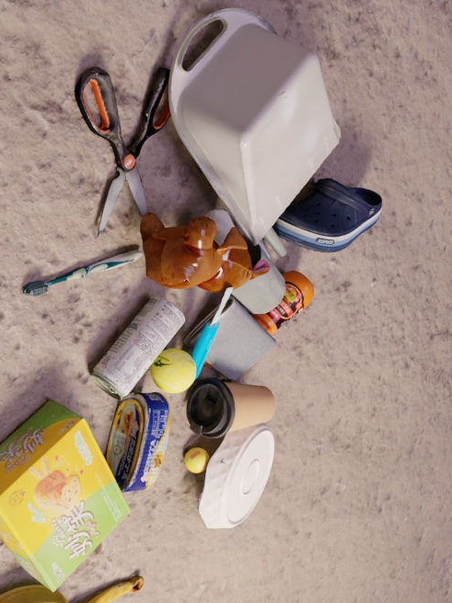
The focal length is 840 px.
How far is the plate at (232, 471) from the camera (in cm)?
141.8
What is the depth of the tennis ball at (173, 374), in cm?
121.9
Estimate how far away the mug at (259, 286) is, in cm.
127.3
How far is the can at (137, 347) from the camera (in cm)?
115.4
